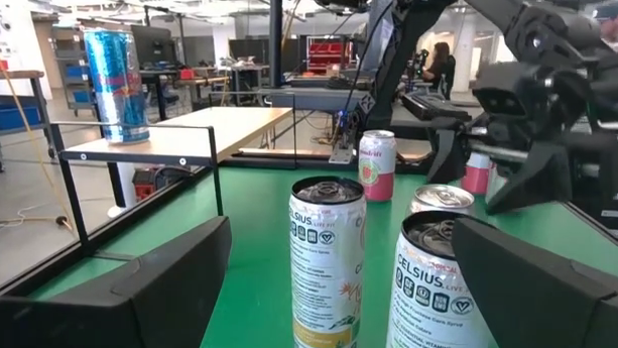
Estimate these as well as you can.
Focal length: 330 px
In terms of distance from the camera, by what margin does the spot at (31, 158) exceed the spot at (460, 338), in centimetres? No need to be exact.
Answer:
370 cm
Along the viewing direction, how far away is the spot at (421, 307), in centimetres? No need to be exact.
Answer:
17 cm
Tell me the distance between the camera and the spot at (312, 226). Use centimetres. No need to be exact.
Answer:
20 cm
